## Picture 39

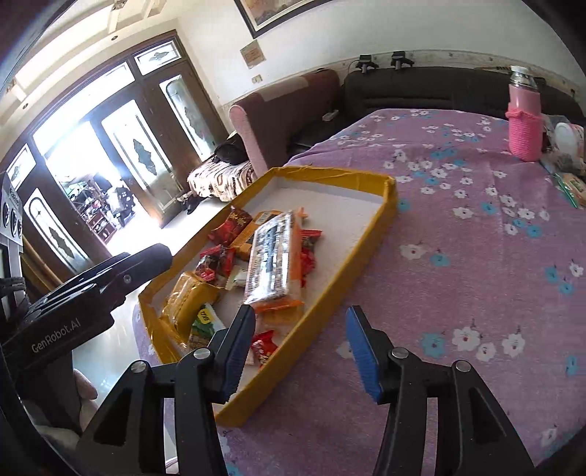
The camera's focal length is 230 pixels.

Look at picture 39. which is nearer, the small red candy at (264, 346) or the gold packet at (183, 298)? the small red candy
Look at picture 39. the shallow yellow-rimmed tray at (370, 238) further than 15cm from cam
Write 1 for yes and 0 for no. 1
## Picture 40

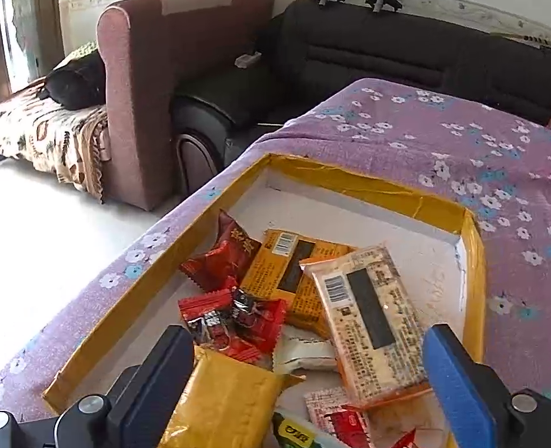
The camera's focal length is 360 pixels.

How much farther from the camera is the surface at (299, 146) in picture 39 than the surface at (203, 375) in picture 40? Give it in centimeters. 115.4cm
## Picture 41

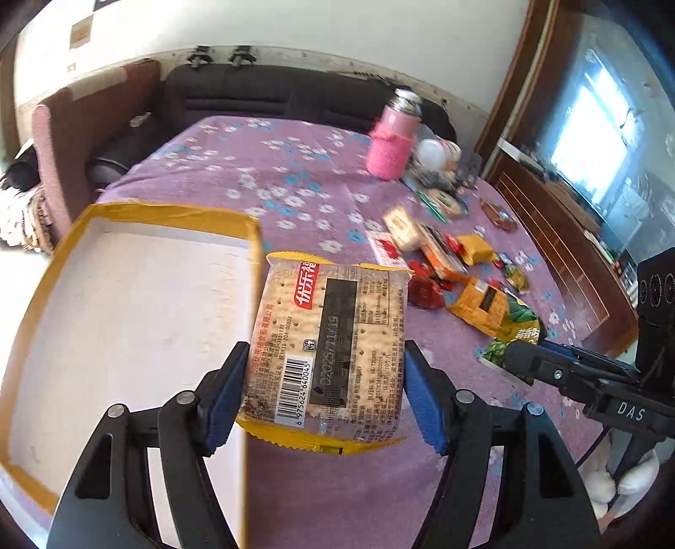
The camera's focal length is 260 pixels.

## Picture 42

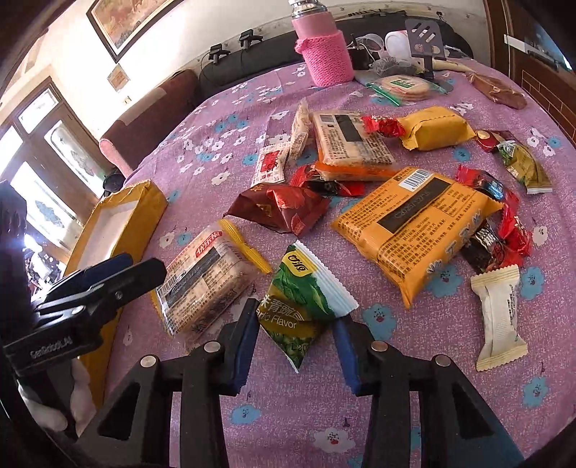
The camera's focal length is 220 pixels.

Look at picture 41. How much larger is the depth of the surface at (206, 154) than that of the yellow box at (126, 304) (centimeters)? approximately 22.5cm
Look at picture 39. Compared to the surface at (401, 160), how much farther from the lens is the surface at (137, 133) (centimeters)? approximately 171.4cm
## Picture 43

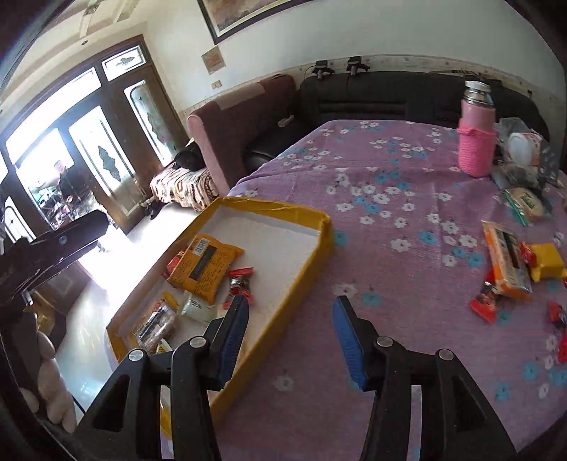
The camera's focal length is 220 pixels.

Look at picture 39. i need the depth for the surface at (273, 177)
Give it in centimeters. approximately 38.2cm
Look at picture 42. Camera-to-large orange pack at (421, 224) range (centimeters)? approximately 10.8cm
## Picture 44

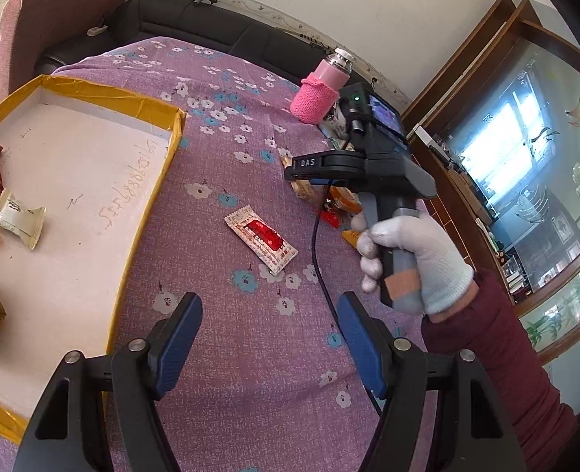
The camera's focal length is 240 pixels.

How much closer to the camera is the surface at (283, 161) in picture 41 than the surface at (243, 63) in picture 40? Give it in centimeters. 108.5cm
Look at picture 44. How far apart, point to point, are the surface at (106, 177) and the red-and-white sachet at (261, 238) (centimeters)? approximately 16.2cm
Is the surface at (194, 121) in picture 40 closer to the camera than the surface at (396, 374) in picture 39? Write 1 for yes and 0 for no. 0
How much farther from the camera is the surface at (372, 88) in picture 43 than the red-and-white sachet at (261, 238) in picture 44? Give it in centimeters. 84.4cm
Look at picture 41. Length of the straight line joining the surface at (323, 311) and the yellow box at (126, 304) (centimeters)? approximately 20.7cm
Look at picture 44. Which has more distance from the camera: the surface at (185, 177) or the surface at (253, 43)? the surface at (253, 43)
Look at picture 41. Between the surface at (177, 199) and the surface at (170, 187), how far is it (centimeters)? approximately 2.8cm
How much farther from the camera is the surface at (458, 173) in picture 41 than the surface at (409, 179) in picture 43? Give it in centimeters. 14.5cm
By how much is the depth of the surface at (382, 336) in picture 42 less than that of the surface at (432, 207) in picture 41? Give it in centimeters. 34.1cm
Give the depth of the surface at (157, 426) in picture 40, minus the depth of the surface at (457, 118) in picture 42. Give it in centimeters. -5.5cm
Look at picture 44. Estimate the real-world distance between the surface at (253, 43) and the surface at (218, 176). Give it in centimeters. approximately 135.2cm
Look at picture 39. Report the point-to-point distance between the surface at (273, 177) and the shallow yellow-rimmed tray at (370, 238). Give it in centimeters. approximately 24.0cm
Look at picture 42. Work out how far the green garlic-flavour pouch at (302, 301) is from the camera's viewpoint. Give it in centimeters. approximately 10.4cm
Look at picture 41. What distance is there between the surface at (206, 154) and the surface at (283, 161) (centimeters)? approximately 15.3cm
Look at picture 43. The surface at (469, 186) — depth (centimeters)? approximately 27.2cm
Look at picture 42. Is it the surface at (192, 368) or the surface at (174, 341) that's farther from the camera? the surface at (174, 341)
